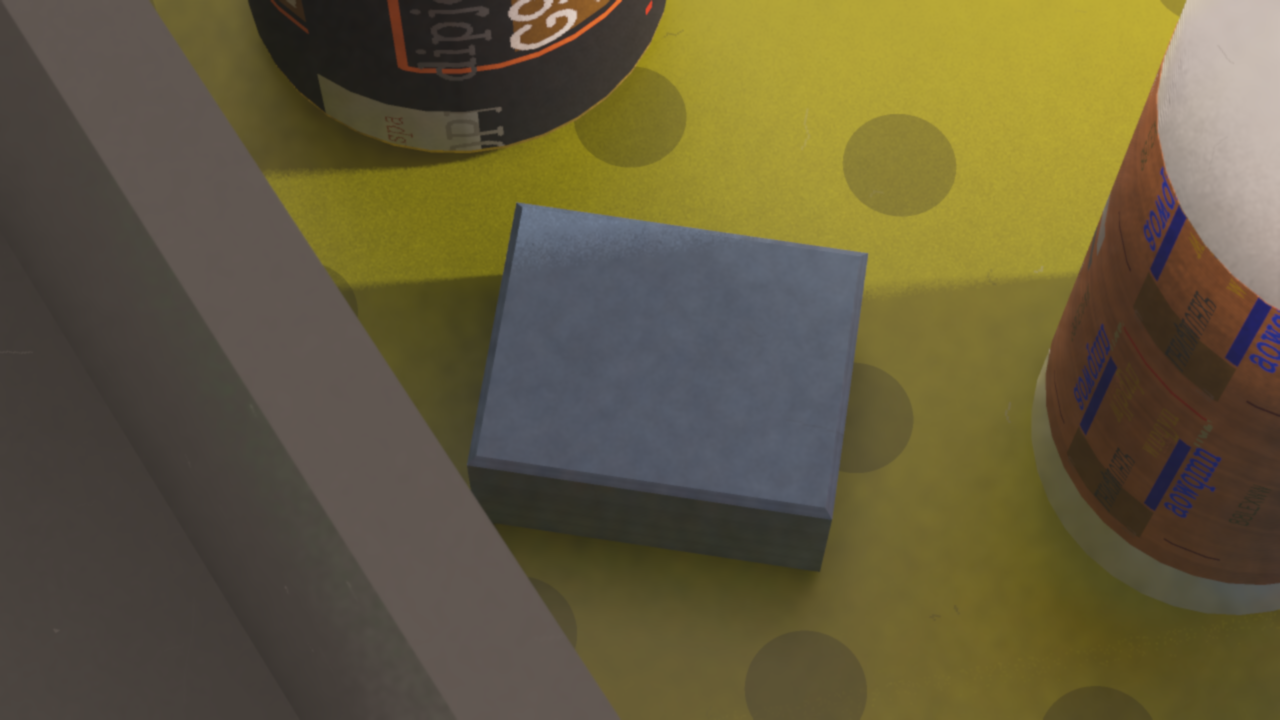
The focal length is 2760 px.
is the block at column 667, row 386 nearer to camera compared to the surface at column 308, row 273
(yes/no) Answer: No
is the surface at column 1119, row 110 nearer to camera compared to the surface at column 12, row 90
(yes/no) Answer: No
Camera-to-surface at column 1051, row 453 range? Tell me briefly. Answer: Approximately 15.4 inches.
